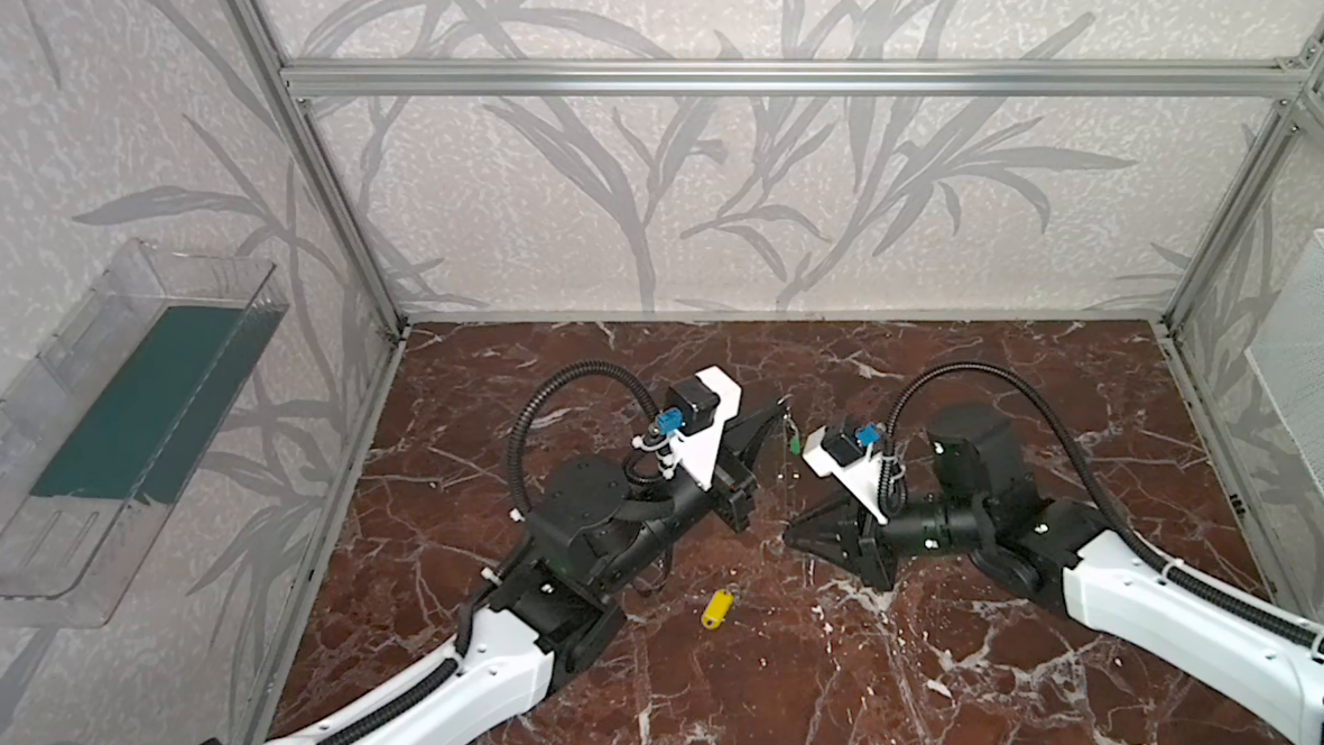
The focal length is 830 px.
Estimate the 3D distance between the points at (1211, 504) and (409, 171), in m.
1.114
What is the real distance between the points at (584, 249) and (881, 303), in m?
0.452
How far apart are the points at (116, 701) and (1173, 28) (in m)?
1.289
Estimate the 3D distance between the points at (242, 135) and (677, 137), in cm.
49.4
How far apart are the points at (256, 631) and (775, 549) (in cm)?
60.7
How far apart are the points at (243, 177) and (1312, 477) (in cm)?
118.7
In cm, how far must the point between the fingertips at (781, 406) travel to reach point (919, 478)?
13.2
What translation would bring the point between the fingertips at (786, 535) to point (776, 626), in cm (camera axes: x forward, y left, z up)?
16.4, 0.4, -13.2
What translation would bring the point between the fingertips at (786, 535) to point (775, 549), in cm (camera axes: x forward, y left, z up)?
22.8, 0.3, -5.6
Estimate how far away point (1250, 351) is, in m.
0.935
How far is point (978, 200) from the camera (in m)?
1.134
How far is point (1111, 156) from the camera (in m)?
1.082
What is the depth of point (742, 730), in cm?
86.2
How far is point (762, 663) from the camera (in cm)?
90.7
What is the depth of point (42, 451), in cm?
66.3
